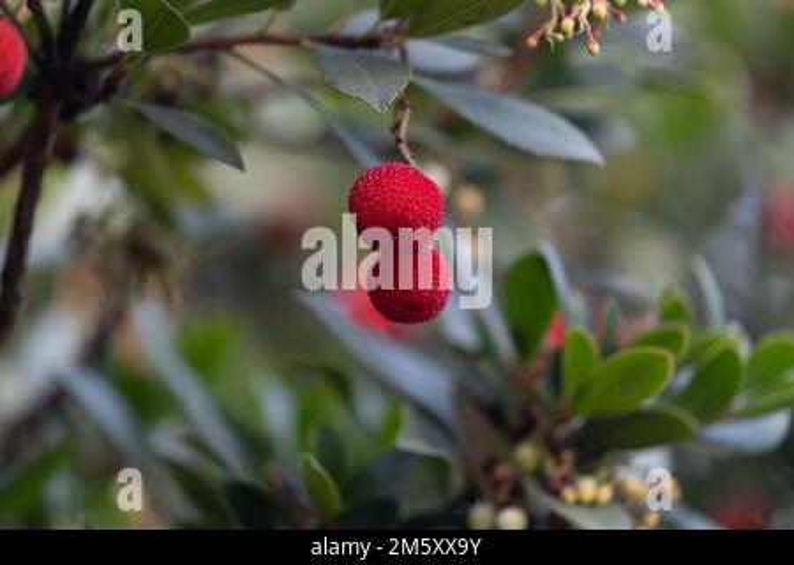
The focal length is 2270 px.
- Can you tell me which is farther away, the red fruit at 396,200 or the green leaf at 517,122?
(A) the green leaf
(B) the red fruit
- (A) the green leaf
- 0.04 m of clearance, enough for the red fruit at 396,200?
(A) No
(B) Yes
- (B) Yes
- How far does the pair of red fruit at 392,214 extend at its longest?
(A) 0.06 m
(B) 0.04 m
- (B) 0.04 m
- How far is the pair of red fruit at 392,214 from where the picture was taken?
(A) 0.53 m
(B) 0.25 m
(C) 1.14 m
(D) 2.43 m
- (A) 0.53 m
